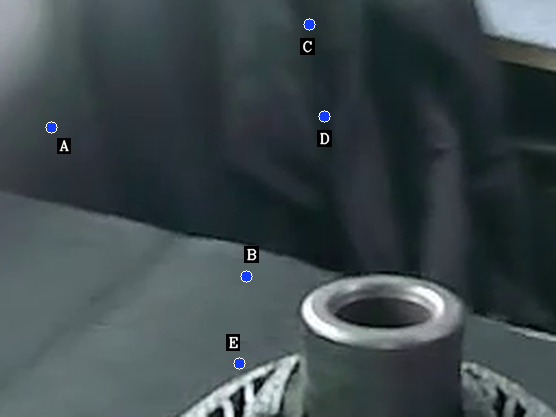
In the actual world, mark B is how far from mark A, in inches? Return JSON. {"result_in": 20.6}
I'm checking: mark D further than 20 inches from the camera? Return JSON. {"result": true}
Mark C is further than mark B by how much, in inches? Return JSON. {"result_in": 12.6}
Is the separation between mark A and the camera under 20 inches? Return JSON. {"result": false}
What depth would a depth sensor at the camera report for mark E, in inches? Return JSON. {"result_in": 15.5}
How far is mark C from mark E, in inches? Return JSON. {"result_in": 17.0}
